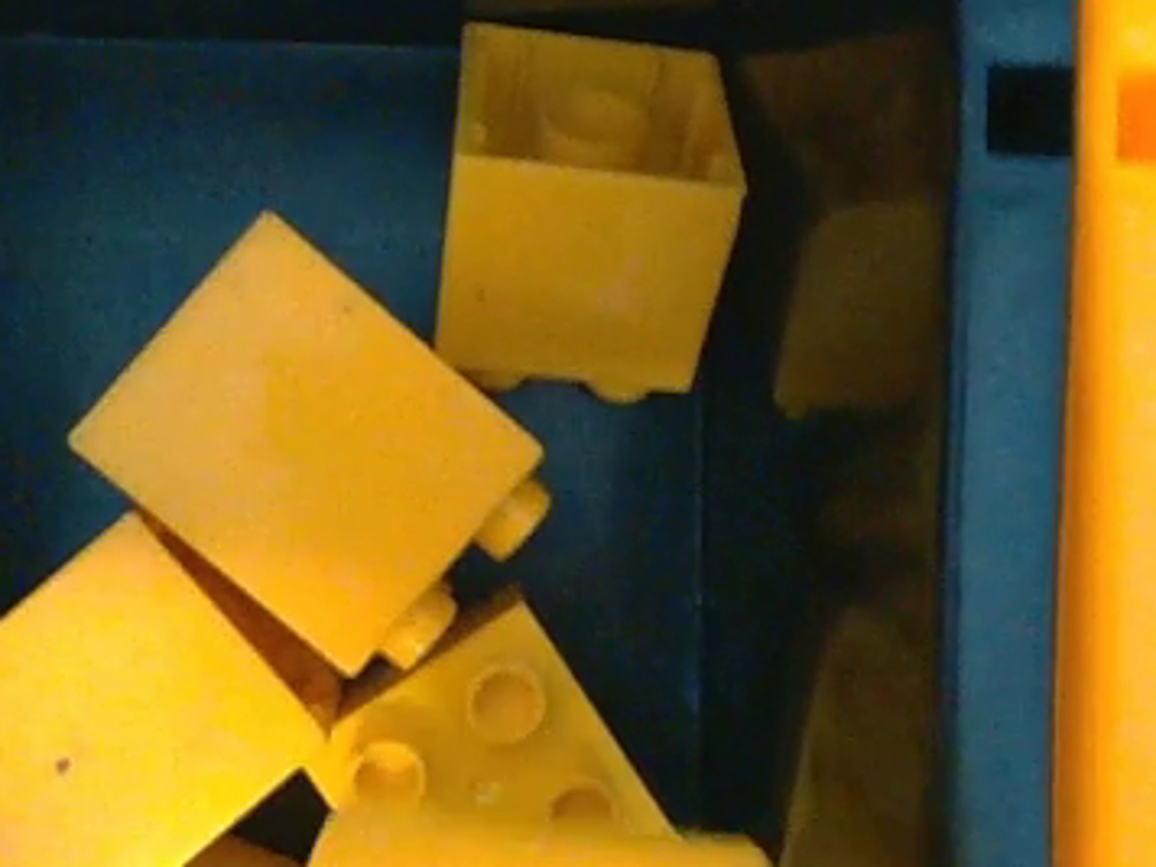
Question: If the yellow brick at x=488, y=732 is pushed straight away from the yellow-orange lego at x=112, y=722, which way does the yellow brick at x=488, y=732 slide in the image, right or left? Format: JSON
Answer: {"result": "right"}

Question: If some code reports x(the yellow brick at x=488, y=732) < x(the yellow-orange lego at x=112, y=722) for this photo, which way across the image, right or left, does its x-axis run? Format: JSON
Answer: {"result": "left"}

